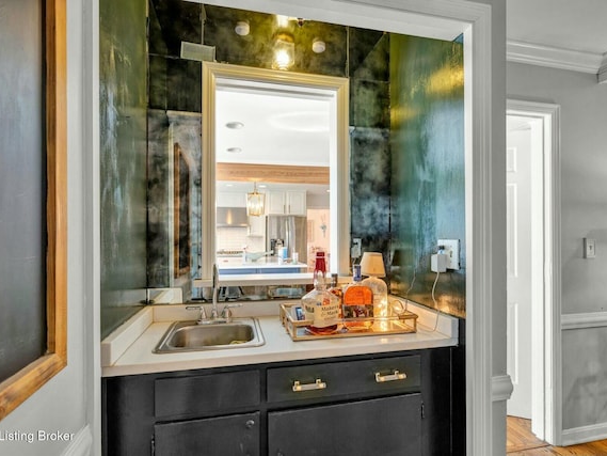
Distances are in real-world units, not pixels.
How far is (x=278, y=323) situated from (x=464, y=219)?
3.16 feet

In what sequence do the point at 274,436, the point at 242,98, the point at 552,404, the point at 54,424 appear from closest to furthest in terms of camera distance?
the point at 54,424, the point at 274,436, the point at 552,404, the point at 242,98

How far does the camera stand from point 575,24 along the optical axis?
191 centimetres

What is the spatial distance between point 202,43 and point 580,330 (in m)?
2.93

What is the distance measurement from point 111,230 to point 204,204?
63 cm

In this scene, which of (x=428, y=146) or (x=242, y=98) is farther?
(x=242, y=98)

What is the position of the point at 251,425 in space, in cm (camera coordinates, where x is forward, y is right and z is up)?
(120, -19, -71)

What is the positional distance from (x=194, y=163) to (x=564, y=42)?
7.72 feet

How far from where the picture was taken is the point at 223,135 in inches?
171

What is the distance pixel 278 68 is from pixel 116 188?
112cm

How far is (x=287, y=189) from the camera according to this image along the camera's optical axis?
6776 mm

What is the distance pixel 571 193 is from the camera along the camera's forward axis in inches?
88.0

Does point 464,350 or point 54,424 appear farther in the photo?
point 464,350

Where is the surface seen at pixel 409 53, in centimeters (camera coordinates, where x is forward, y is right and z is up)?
(179, 56, 92)

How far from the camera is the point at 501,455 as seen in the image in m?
1.31

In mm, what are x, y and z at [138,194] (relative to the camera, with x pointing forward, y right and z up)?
(1501, -752, 150)

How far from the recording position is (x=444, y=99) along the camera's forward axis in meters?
1.50

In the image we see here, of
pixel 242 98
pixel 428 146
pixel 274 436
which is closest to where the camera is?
pixel 274 436

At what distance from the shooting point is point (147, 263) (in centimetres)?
165

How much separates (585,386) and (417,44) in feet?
7.93

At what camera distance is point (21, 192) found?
0.64m

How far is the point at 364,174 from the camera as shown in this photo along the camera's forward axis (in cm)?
196
